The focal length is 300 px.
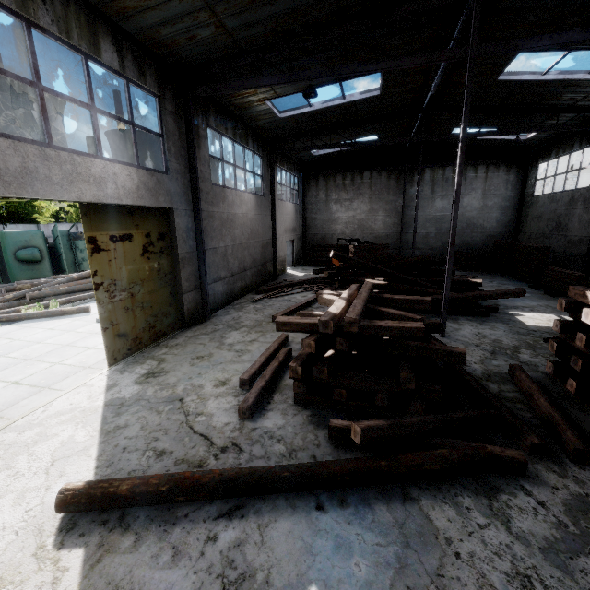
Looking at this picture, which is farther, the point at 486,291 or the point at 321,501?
the point at 486,291

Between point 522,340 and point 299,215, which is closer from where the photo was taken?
point 522,340

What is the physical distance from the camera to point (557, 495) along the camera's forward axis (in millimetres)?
3701

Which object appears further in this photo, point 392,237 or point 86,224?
point 392,237

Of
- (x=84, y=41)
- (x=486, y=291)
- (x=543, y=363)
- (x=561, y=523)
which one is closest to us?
(x=561, y=523)

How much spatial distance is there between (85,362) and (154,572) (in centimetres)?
641

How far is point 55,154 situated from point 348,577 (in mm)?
7912

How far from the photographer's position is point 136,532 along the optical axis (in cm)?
334

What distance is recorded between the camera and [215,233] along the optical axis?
37.2 ft

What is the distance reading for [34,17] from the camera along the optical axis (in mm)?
5160

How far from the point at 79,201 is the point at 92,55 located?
10.2ft

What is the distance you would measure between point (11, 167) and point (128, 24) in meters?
4.66

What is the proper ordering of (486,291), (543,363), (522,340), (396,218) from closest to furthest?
(543,363), (522,340), (486,291), (396,218)

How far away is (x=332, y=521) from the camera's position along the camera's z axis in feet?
11.3

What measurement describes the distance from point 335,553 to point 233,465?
1.76 meters

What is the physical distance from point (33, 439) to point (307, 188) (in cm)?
2320

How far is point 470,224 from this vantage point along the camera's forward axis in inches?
869

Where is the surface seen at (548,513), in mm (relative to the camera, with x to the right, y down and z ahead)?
(2998, 2574, 3482)

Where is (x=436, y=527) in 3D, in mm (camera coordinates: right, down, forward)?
(1601, 2634, 3338)

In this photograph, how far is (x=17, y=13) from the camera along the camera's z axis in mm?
4977

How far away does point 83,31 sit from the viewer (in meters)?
6.01

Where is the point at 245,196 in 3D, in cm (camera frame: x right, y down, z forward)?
(-232, -462, 1387)

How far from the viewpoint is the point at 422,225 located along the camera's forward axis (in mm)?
22906
